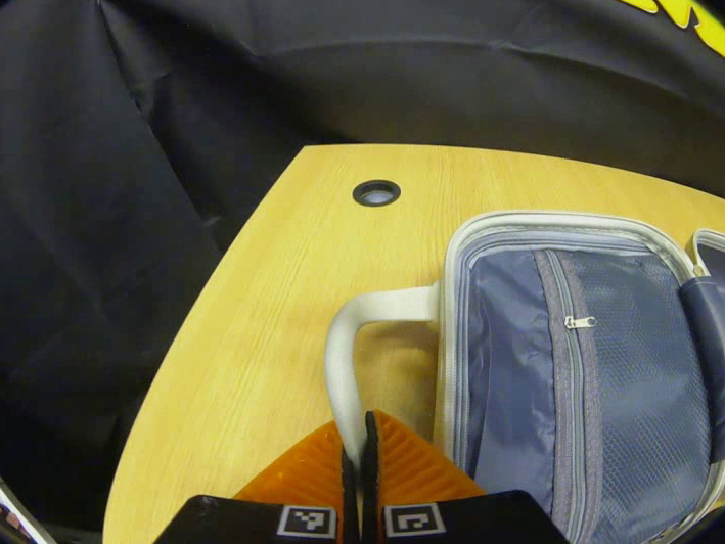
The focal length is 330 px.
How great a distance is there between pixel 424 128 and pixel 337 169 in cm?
13.7

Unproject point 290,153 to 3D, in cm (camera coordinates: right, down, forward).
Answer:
(-11.0, -20.8, 46.5)

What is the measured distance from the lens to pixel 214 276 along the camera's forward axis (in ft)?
0.820

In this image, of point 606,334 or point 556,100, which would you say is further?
point 556,100

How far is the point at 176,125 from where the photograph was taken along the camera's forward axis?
39.7cm

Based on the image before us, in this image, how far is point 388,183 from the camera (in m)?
0.333

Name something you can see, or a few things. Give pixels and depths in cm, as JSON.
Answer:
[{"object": "desk", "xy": [263, 318], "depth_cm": 21.3}, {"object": "suitcase", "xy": [600, 369], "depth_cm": 14.2}]

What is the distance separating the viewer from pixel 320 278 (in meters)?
0.237

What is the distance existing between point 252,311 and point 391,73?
35.1 cm

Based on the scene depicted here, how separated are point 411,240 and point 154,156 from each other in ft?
1.371

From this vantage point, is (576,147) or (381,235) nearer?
(381,235)

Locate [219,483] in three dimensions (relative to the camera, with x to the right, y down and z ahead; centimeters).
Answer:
(-7.9, 13.0, 12.9)

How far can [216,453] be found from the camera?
143mm

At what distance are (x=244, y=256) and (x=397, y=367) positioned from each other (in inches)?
6.62

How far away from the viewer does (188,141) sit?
424 mm

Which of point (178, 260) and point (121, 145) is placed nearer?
point (121, 145)

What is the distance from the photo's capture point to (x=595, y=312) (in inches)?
6.58

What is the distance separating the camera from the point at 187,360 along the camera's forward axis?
191mm
